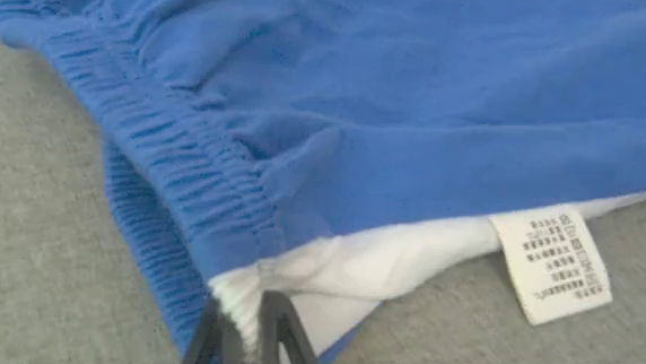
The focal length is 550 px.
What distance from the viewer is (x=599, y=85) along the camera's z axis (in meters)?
0.201

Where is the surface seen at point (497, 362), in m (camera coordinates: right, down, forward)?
(0.040, 0.041, 0.127)

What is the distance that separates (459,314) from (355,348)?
0.098 feet

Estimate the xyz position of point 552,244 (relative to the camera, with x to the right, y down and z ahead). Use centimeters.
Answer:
(5.9, 1.7, 14.9)

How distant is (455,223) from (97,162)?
96 millimetres

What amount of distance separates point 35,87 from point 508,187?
143 mm

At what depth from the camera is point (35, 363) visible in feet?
0.328

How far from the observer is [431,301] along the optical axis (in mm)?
137

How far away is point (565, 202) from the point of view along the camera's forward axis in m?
0.161

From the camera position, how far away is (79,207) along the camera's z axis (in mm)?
134

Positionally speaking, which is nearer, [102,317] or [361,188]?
[102,317]

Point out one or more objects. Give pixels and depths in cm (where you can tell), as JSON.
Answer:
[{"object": "elastic waist", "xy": [157, 129]}, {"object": "care label", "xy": [555, 267], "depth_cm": 14.6}]

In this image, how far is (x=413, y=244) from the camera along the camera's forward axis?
0.136m

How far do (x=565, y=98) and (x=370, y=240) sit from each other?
0.325ft

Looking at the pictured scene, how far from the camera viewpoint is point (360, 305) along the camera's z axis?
126 mm

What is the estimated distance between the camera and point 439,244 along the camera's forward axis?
14.0 centimetres
